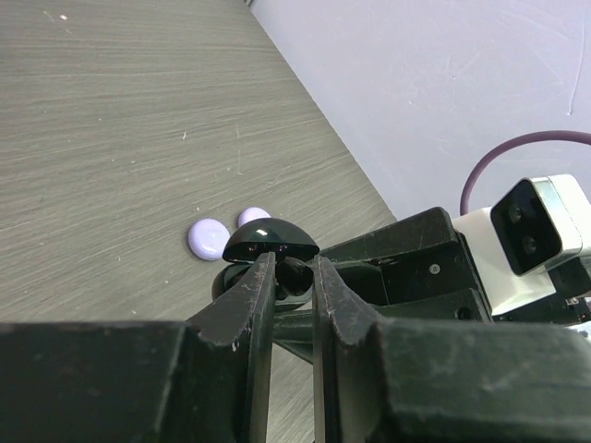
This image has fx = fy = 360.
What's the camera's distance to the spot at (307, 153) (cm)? 62.6 cm
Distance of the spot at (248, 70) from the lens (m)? 0.642 m
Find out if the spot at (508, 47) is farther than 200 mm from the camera Yes
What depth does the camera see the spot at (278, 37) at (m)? 0.776 m
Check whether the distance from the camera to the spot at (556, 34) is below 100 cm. Yes
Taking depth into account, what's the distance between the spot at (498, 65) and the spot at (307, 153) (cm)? 32.4 cm
